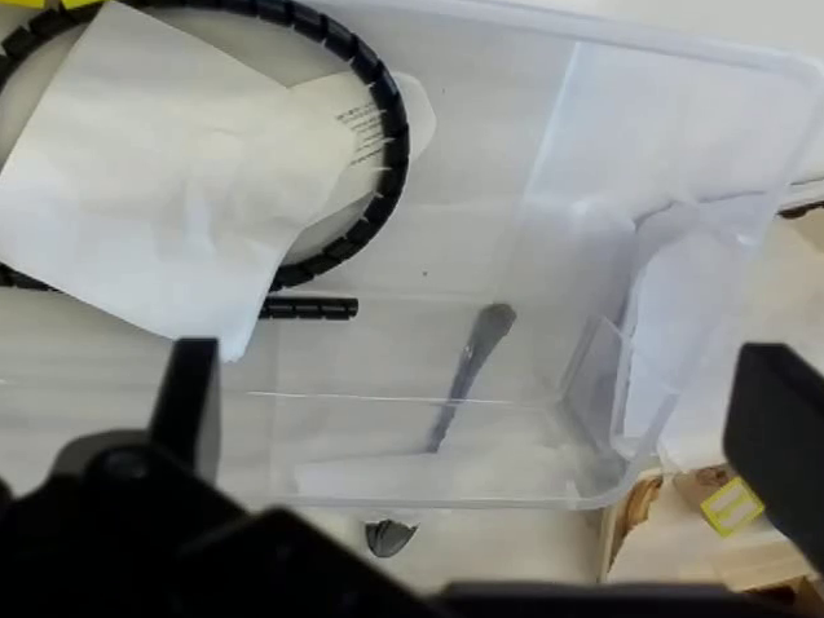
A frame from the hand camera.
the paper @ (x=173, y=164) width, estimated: 120 mm
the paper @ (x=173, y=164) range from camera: 397 mm
